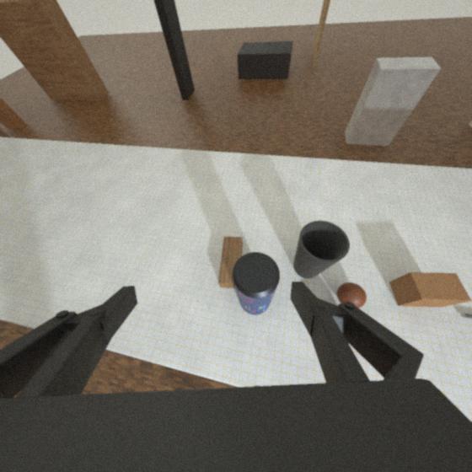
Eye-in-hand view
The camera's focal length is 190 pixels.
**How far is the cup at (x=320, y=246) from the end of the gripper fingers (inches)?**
The separation between the fingertips and the cup at (x=320, y=246) measures 9.7 inches.

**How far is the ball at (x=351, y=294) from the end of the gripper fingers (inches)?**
The separation between the fingertips and the ball at (x=351, y=294) measures 9.7 inches.

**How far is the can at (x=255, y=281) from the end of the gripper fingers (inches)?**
The separation between the fingertips and the can at (x=255, y=281) measures 3.4 inches.

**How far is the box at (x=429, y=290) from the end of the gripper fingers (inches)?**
The separation between the fingertips and the box at (x=429, y=290) measures 12.5 inches.

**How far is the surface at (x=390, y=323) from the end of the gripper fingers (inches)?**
The separation between the fingertips and the surface at (x=390, y=323) measures 12.4 inches.

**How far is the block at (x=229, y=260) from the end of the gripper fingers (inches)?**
The separation between the fingertips and the block at (x=229, y=260) measures 8.1 inches.

